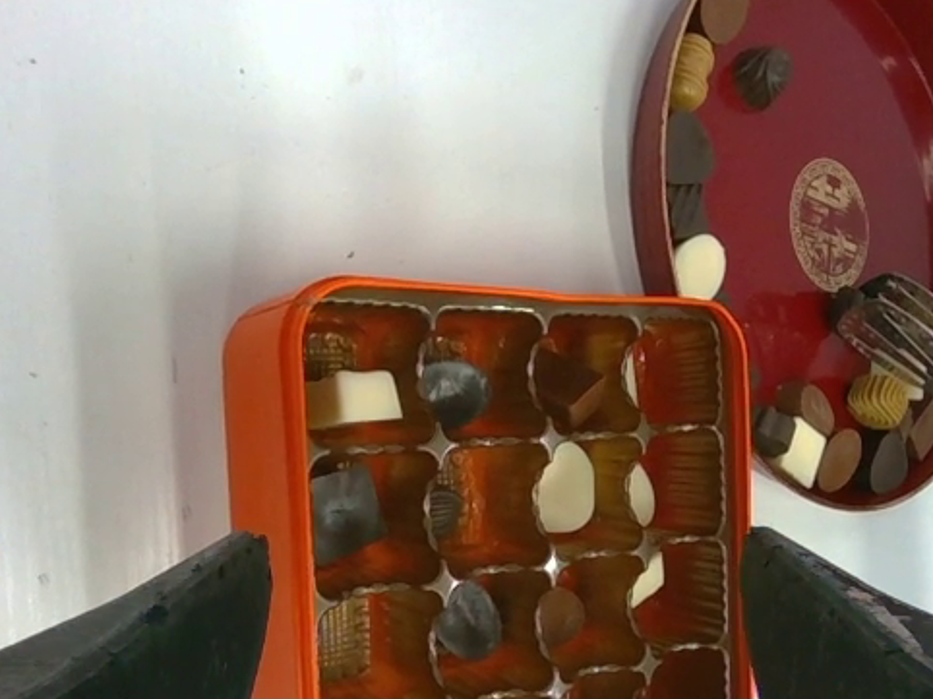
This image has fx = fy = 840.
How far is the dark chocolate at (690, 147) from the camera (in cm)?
36.5
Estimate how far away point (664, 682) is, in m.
0.33
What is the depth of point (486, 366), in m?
0.29
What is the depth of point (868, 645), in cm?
9.4
